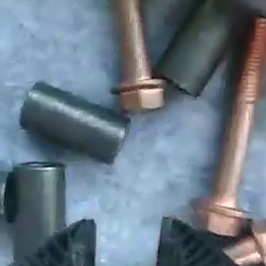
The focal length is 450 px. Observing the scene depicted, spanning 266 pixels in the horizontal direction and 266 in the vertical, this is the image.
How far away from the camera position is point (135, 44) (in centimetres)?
15.2

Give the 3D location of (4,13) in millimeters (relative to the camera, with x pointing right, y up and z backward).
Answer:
(-48, 44, -168)

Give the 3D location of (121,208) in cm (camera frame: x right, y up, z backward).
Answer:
(-0.4, -2.8, -16.3)

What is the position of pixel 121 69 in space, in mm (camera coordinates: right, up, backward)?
(-4, 23, -162)

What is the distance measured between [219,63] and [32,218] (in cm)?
8.2

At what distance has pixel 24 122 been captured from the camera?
150 mm

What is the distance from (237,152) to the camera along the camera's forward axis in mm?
150

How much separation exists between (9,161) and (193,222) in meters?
0.071

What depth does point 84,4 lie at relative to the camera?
0.545 ft

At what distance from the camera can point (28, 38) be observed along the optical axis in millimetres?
167

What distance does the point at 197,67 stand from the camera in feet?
0.479

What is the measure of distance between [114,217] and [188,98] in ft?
0.168

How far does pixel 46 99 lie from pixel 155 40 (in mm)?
45

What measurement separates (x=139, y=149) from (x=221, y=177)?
31mm

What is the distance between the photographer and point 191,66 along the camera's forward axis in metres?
0.145

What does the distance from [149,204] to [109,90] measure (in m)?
0.044

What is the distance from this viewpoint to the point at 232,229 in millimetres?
148

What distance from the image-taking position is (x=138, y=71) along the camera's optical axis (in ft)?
0.491
